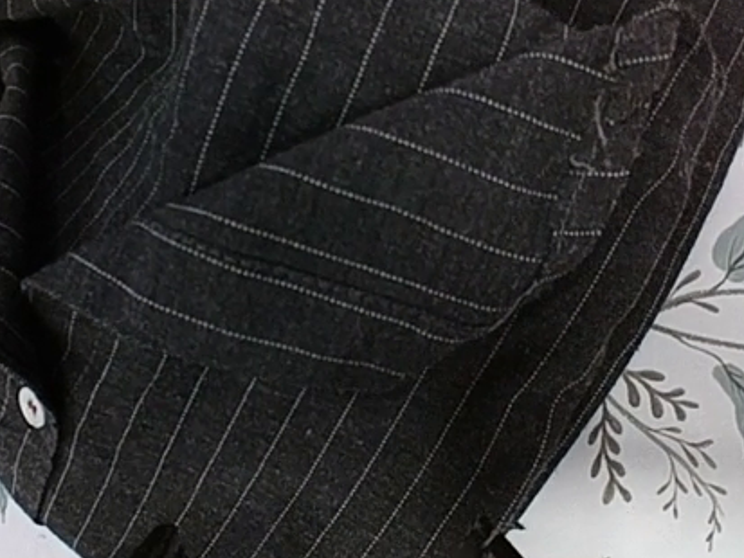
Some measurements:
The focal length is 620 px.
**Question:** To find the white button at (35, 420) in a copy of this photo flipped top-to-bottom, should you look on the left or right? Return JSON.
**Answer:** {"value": "left"}

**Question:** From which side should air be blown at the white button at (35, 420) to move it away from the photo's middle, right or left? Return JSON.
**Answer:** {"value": "right"}

